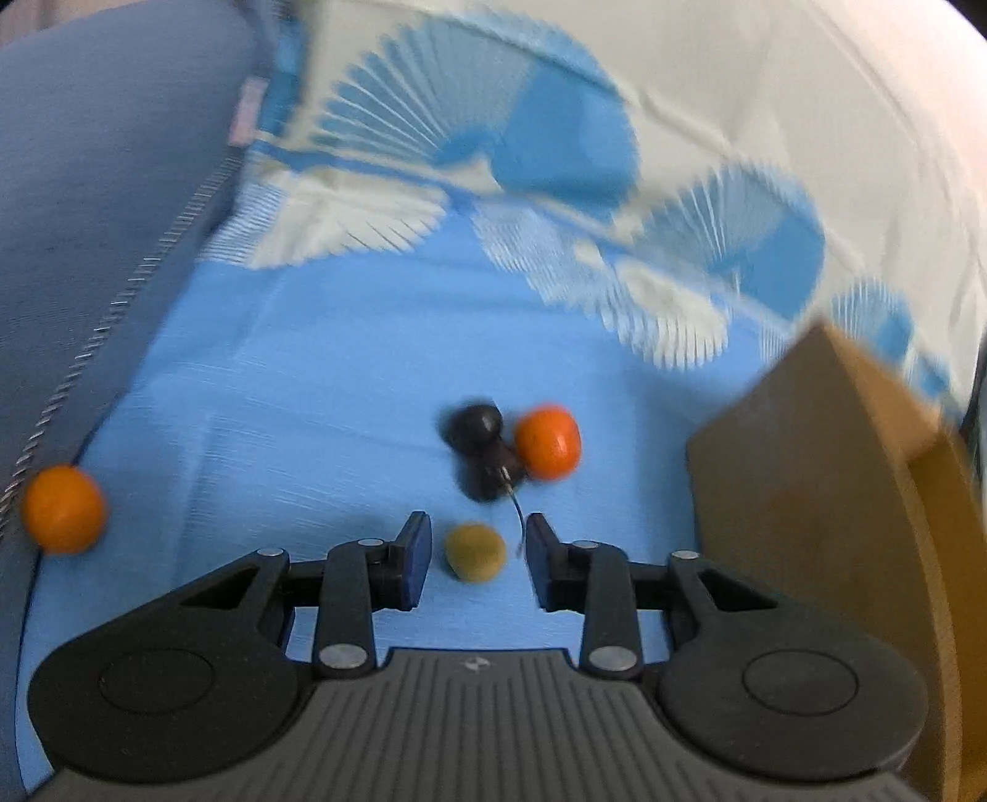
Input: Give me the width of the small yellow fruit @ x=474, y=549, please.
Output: 0.026 m.
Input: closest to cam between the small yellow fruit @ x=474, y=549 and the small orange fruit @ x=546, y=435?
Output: The small yellow fruit.
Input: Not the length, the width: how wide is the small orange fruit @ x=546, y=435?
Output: 0.033 m.
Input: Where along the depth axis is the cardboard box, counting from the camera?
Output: 0.171 m.
